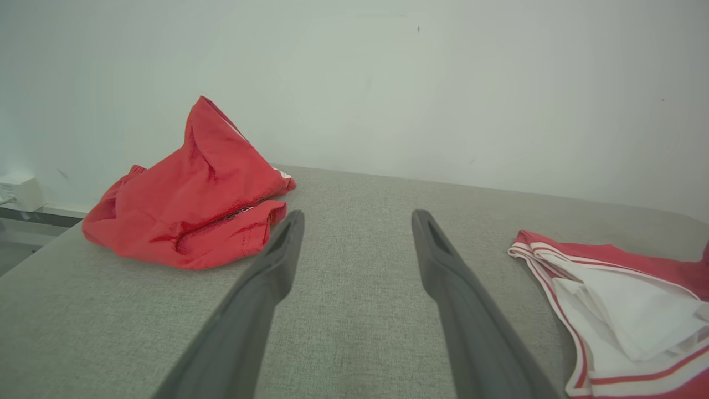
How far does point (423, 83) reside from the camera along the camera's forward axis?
55.3 cm

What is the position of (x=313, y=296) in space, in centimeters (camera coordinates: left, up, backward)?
(3.5, -7.4, -22.6)

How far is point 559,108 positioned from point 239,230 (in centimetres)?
68.0

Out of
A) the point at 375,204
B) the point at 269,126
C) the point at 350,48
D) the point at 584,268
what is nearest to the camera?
the point at 584,268

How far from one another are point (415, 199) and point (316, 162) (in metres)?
0.323

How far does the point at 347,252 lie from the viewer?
10.68 inches

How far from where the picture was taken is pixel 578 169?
62.7 cm

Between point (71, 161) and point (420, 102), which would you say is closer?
point (420, 102)

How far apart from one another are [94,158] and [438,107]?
0.840 m

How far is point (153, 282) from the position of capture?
0.223m

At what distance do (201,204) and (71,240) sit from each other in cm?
15.3

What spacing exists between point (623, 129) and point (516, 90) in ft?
0.927

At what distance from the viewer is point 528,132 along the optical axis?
0.593m

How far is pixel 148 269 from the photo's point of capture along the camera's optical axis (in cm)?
23.5

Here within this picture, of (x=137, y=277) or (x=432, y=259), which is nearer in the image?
(x=432, y=259)

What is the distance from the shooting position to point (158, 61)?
540 mm

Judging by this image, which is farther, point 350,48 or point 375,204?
point 350,48

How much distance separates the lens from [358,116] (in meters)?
0.586

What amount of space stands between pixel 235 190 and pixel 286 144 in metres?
0.356

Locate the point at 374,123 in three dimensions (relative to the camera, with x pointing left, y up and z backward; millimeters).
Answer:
(-43, 192, -593)

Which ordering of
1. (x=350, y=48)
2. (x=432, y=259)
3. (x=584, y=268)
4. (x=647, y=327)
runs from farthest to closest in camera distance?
(x=350, y=48) > (x=584, y=268) > (x=647, y=327) > (x=432, y=259)

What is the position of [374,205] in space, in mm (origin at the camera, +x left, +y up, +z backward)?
(-25, 5, -358)

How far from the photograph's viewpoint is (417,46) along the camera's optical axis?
523mm
